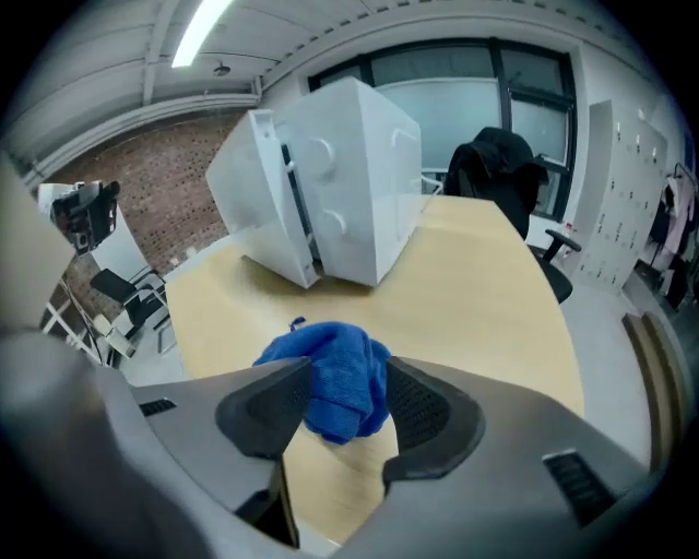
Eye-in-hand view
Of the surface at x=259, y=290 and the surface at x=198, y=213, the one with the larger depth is the surface at x=198, y=213.
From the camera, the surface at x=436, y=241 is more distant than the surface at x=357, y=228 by 15.8 cm.
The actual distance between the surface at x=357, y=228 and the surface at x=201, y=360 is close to 30.4 cm.
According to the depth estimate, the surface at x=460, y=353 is 15.5 cm from the camera.
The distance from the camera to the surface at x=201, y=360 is 19.1 cm.
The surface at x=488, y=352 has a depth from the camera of 14.4 cm.
